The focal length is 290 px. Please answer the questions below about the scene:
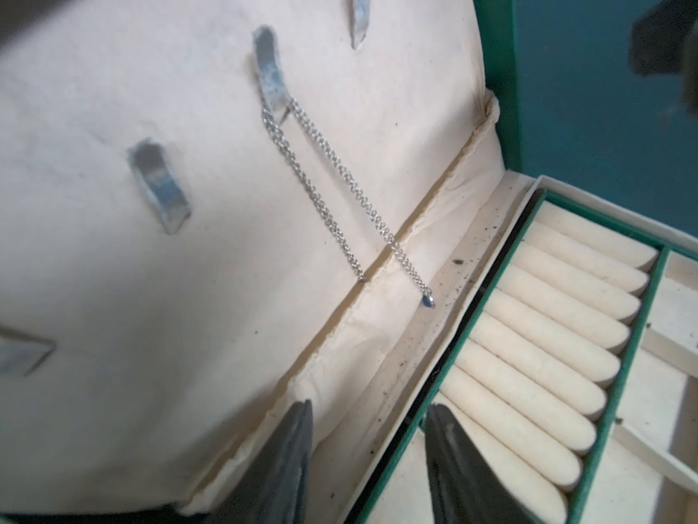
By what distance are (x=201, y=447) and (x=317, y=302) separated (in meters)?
0.059

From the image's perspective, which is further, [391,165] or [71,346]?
[391,165]

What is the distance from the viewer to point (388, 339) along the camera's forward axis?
0.146 m

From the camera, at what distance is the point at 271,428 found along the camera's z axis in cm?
11.6

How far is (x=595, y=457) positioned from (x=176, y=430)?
155 mm

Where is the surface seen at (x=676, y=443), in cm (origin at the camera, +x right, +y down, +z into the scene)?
(14.2, 7.4, 11.8)

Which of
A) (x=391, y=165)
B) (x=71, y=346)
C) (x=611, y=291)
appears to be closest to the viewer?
(x=71, y=346)

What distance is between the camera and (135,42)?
0.202 feet

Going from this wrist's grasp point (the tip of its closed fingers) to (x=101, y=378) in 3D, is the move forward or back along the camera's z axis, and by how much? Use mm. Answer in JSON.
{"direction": "back", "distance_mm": 19}

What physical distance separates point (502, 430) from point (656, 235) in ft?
0.423

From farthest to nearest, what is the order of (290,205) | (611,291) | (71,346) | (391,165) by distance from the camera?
(611,291) → (391,165) → (290,205) → (71,346)

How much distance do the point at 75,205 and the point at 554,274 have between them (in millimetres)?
188

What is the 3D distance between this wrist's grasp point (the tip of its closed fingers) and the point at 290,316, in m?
0.044

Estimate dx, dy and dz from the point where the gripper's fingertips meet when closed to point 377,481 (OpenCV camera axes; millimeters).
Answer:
(5, 42, 33)

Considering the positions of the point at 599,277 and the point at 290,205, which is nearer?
the point at 290,205

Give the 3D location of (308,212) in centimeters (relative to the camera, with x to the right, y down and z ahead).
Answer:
(-1.4, -1.6, 10.2)

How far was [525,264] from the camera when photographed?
154 mm

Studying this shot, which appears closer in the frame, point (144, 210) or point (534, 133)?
point (144, 210)

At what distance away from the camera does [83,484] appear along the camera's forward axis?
83 millimetres

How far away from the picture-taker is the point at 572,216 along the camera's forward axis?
0.521 feet

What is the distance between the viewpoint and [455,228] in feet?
0.522

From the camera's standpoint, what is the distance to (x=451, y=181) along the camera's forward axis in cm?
14.3

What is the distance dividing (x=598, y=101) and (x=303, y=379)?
0.172 meters

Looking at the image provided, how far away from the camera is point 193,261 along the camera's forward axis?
84mm

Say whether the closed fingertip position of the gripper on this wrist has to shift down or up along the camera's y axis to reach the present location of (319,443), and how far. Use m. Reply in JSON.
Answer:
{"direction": "down", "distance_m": 0.030}

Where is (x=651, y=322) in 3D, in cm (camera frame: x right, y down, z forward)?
(14.5, 2.7, 13.0)

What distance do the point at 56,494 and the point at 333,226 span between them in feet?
0.322
